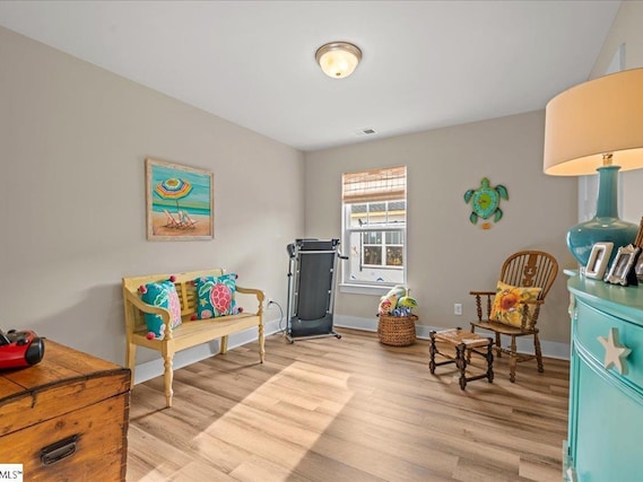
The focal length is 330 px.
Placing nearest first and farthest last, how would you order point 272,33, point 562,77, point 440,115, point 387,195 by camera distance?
1. point 272,33
2. point 562,77
3. point 440,115
4. point 387,195

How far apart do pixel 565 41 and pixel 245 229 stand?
10.9 ft

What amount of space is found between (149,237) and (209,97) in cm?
141

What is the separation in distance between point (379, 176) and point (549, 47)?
231 cm

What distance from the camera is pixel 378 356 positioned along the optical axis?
341 cm

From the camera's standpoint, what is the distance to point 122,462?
4.25 feet

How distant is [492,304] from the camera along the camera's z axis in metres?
3.32

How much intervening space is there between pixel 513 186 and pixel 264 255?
298 centimetres

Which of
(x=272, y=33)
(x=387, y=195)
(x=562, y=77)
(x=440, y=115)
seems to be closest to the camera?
(x=272, y=33)

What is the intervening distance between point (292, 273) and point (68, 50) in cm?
299

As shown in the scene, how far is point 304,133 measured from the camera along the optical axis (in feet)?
13.5

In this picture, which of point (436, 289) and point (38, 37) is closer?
point (38, 37)

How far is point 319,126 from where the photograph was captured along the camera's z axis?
3862 mm

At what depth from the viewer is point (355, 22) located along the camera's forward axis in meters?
2.02

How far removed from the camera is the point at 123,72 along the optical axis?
2.69m

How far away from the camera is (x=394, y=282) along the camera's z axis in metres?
4.35

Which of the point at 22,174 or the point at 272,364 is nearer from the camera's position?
the point at 22,174

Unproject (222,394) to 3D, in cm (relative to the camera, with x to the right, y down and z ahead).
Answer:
(-78, 120, 259)

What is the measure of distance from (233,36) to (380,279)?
10.7 ft

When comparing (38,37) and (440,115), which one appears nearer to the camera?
(38,37)

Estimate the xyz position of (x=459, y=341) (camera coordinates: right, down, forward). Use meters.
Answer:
(1.12, 0.81, 2.63)

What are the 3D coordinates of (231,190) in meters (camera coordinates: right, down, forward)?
(-1.01, -0.57, 3.72)

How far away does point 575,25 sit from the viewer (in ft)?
6.59
